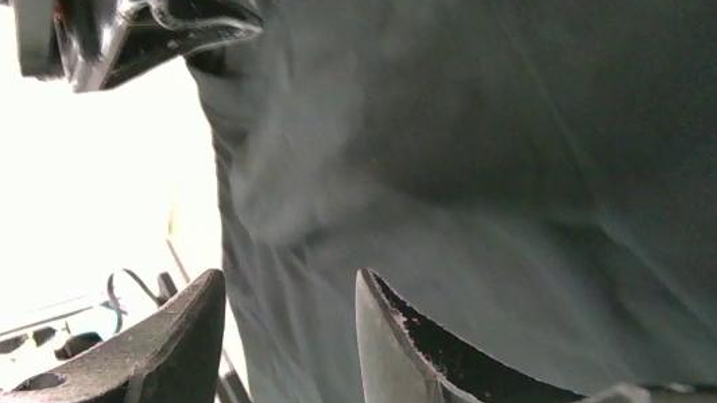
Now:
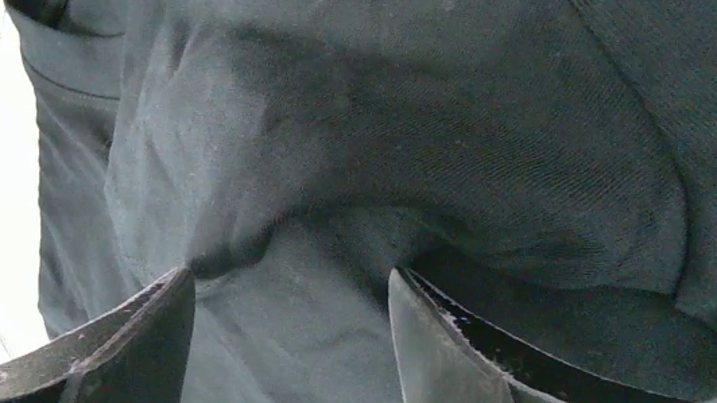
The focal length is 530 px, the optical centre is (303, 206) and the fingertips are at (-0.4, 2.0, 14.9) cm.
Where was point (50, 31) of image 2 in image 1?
[213, 78]
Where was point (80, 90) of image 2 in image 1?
[235, 117]
